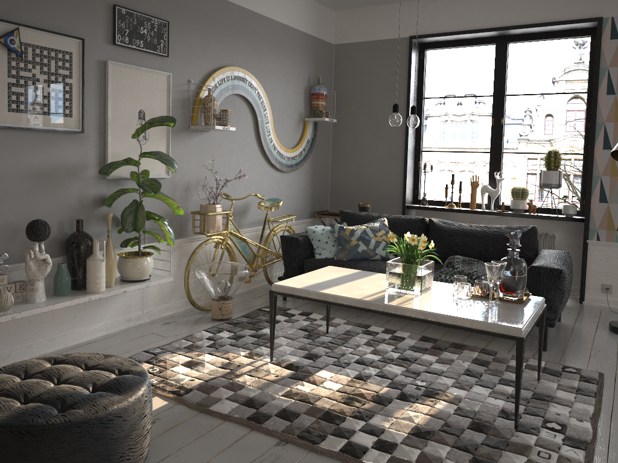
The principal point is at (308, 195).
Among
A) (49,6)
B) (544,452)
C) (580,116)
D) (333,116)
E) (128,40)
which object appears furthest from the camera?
(580,116)

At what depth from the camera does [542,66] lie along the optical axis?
110ft

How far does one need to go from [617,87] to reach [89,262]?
181 inches

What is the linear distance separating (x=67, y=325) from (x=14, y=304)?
1.71ft

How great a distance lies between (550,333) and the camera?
4043 mm

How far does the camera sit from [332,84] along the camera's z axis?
6.30m

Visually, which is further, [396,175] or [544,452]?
[396,175]

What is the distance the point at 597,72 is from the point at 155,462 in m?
4.74

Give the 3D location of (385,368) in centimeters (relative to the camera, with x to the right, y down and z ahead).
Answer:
(46, 105, 322)

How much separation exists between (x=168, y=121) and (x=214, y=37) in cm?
130

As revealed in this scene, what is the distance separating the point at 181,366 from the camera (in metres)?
3.16

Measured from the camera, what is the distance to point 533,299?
303 cm

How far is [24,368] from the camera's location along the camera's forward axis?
7.42 ft

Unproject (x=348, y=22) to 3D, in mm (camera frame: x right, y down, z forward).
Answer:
(456, -1997, 6156)

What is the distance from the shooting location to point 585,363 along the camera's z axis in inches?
136

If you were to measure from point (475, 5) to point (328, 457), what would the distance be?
465 centimetres

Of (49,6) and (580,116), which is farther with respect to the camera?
(580,116)

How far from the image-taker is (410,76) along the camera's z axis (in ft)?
18.9

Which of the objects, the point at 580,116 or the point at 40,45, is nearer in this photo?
the point at 40,45

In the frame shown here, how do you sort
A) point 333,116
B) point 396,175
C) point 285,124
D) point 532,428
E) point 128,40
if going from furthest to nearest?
point 333,116 → point 396,175 → point 285,124 → point 128,40 → point 532,428

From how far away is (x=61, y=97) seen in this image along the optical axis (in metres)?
3.34

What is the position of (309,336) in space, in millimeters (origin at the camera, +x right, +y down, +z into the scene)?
(2, 1003, 3775)

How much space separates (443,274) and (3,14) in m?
3.35
